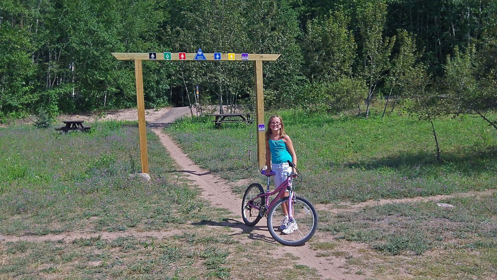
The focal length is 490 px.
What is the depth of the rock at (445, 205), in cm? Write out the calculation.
Opposite edges: (436, 204), (454, 206)
True span ≈ 29.2 cm
Span in the image = √((454 − 436)² + (206 − 204)²) = 18 px
Depth = focal length × true span ÷ span in the image = 490 × 29.2 ÷ 18 = 794.9 cm
